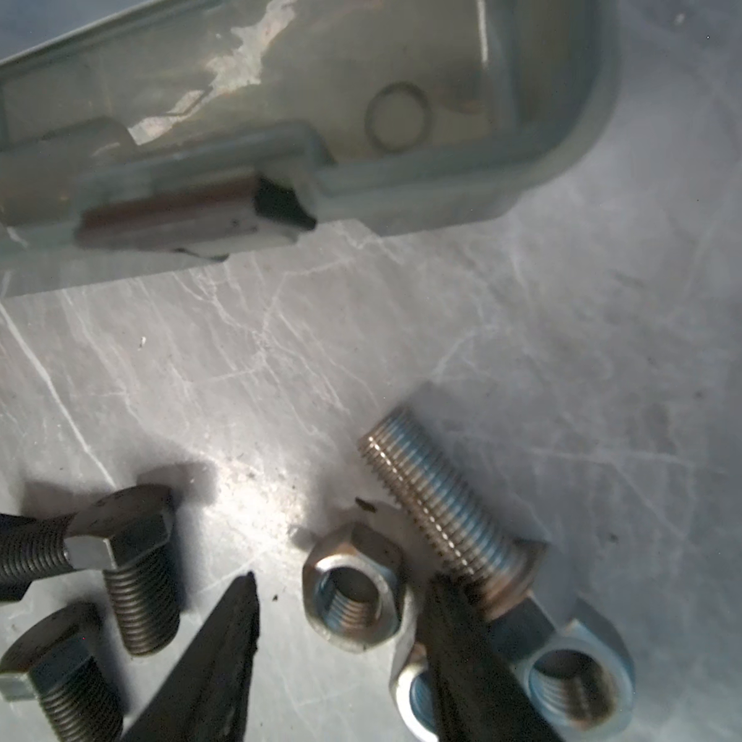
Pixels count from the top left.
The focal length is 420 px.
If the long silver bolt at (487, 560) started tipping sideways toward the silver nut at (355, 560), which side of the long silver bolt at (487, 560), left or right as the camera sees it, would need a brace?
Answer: left
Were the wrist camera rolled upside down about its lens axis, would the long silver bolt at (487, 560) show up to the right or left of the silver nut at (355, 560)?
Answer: left
